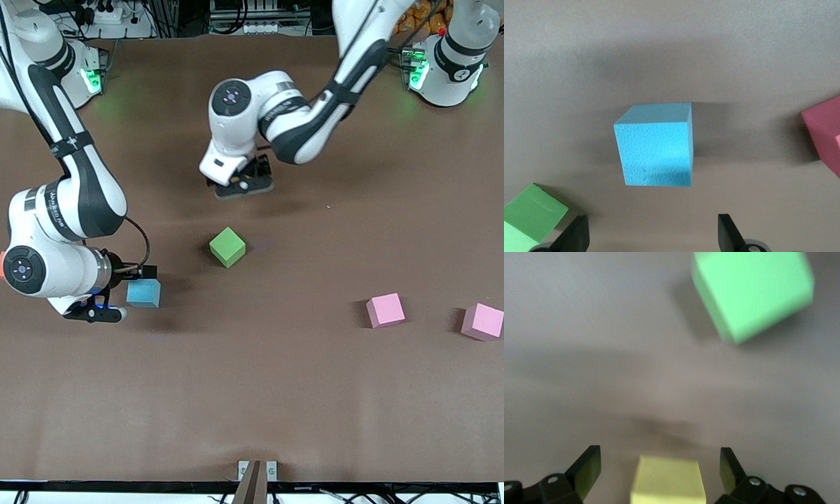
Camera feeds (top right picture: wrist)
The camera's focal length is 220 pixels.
**What's the along-axis gap between the gripper tips and the light blue block located at (656, 145) (centimetres)?**
About 1.4cm

**What's the along-axis gap between the gripper tips and the red block located at (826, 133) (centimetres)?**
About 0.9cm

**What's the along-axis gap between the gripper tips and the green block located at (524, 221) (centimetres)?**
About 9.0cm

**Lateral shift needed to align the end effector with the red block located at (826, 133) (centimetres)?**
Right 13.2cm

**As viewed from the wrist camera, by how much is the red block located at (826, 133) above or below the gripper's line (centimetres)?**
Up 6.2cm

**For alignment with the green block located at (524, 221), would you move the gripper left or right?**
Left

**What lateral and vertical jog brings the TCP onto the line toward the light blue block located at (656, 145) (centimetres)?**
Right 0.1cm, up 5.2cm

